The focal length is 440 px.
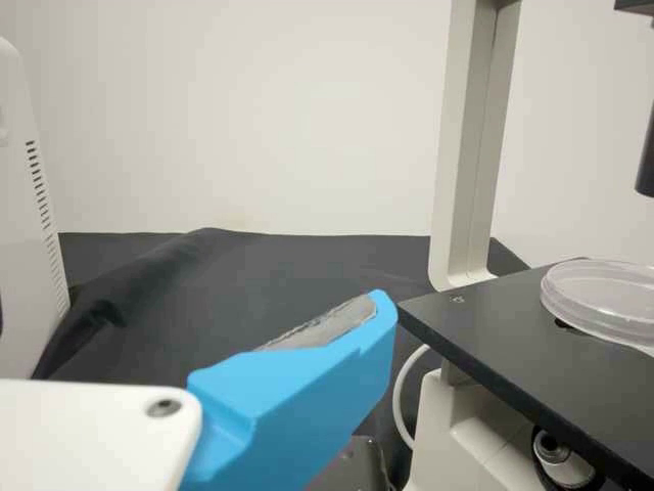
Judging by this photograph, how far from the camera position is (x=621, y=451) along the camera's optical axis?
161mm

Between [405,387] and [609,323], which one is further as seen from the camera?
[405,387]

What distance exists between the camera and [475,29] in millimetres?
272

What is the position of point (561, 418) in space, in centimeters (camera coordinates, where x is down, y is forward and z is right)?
(6.8, 17.8, 9.4)

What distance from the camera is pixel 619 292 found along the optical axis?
24.4 centimetres

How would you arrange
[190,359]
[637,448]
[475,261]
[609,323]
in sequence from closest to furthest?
[637,448] → [609,323] → [475,261] → [190,359]

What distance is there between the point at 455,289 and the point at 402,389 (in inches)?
6.60

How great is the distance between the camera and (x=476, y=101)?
29.1cm

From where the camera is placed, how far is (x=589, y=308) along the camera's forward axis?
9.07 inches

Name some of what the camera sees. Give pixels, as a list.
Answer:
- petri dish (603, 296)

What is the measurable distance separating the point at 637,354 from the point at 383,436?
0.679 ft

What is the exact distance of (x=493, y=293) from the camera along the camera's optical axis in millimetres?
271

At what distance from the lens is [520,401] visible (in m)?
0.193

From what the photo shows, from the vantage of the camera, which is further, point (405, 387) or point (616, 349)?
point (405, 387)

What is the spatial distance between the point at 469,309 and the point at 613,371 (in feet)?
0.240

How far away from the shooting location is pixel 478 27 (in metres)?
0.272

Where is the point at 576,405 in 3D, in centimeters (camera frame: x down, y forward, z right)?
(6.5, 18.3, 10.3)

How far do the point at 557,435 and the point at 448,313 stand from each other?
3.26 inches
